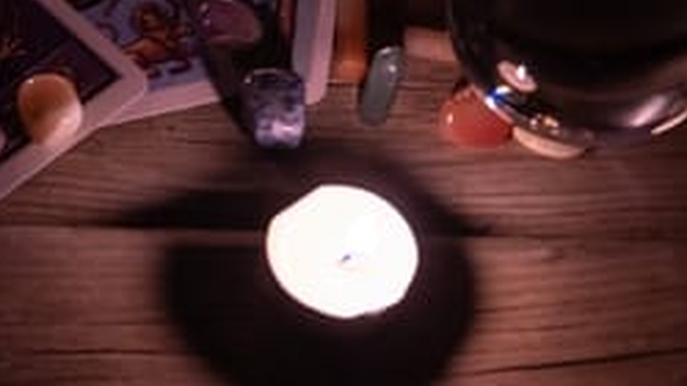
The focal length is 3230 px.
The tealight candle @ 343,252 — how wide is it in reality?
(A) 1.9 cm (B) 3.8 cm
(B)
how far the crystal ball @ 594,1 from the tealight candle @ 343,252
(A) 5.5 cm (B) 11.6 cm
(B)
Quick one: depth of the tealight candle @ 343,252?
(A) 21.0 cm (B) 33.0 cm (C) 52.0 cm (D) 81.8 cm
(D)
